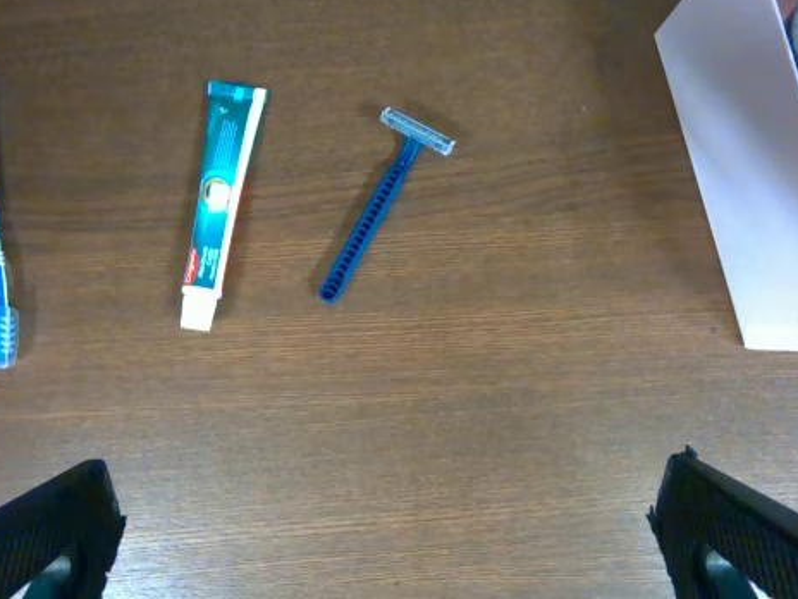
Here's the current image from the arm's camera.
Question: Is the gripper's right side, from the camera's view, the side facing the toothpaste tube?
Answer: no

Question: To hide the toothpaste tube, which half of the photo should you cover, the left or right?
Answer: left

